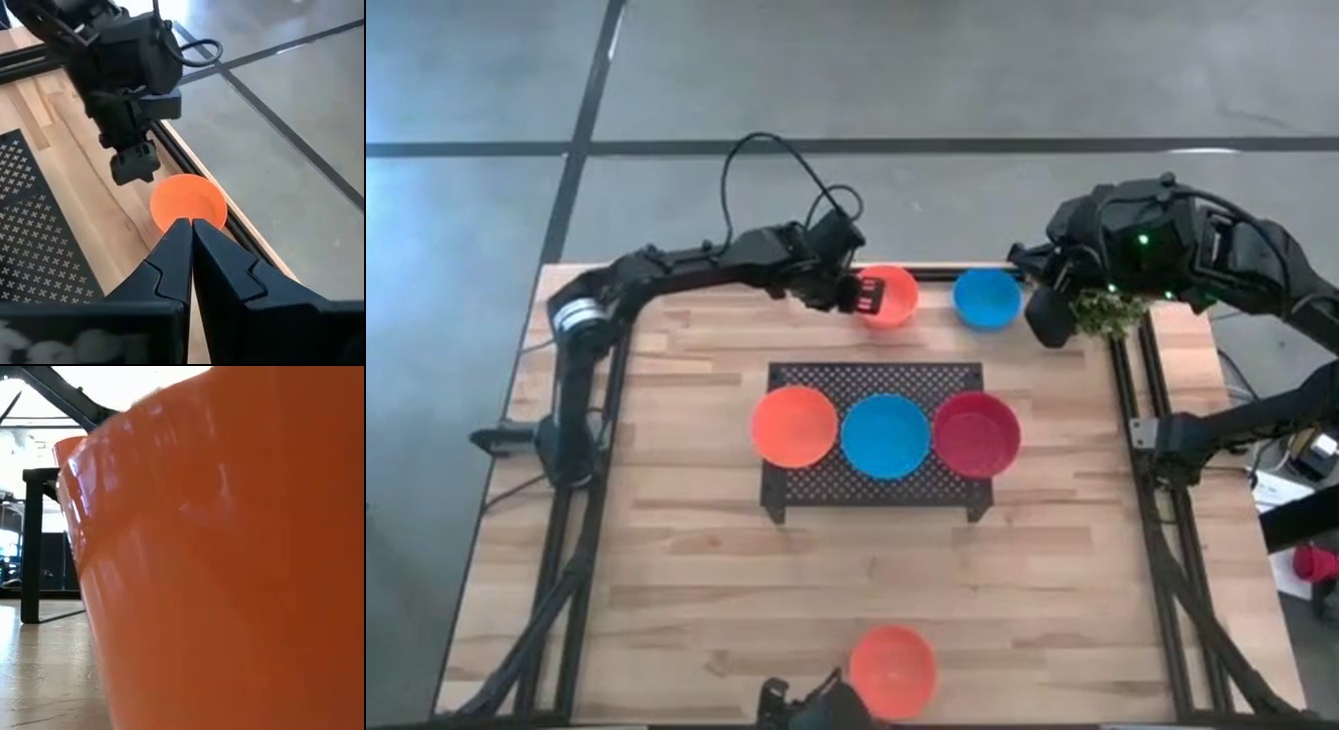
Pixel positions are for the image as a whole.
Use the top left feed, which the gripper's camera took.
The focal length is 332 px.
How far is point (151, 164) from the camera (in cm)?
38.0
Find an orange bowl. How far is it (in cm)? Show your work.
Pixel: (189, 203)
Edge pixels: (149, 205), (225, 199)
Size in the image = √((225 - 149)² + (205 - 199)²) = 76 px
True size ≈ 12.0 cm
Depth = focal length · true size / size in the image = 332 · 12.0 / 76 = 52.4 cm
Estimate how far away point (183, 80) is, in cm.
205.7
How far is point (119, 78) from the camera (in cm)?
34.0
